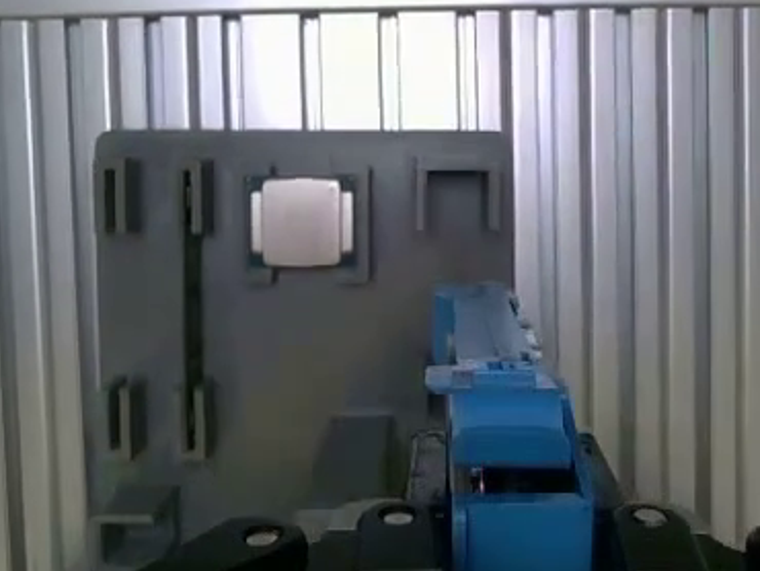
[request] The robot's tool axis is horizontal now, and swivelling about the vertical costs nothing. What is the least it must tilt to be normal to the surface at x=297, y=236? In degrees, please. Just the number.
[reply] 88
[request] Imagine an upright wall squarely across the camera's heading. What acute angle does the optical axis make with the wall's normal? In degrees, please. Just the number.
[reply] 82
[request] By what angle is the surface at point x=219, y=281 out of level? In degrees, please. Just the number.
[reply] 1
